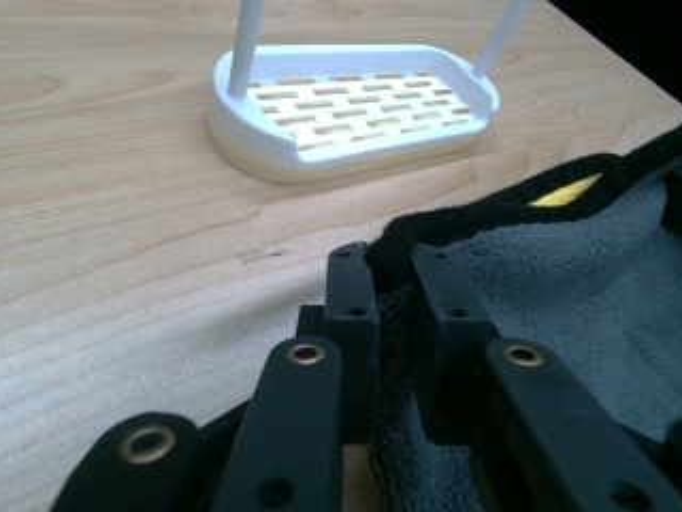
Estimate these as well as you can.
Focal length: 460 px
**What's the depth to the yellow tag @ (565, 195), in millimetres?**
About 165 mm

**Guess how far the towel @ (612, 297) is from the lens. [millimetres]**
About 173 mm

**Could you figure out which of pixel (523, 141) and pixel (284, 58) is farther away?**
Pixel (523, 141)

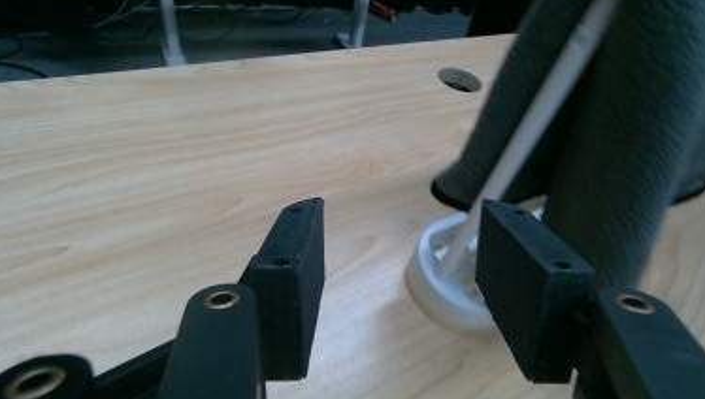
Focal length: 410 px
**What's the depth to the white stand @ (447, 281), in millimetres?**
About 222 mm

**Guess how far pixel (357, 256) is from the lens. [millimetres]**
About 257 mm

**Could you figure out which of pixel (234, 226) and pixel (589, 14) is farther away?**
Pixel (234, 226)

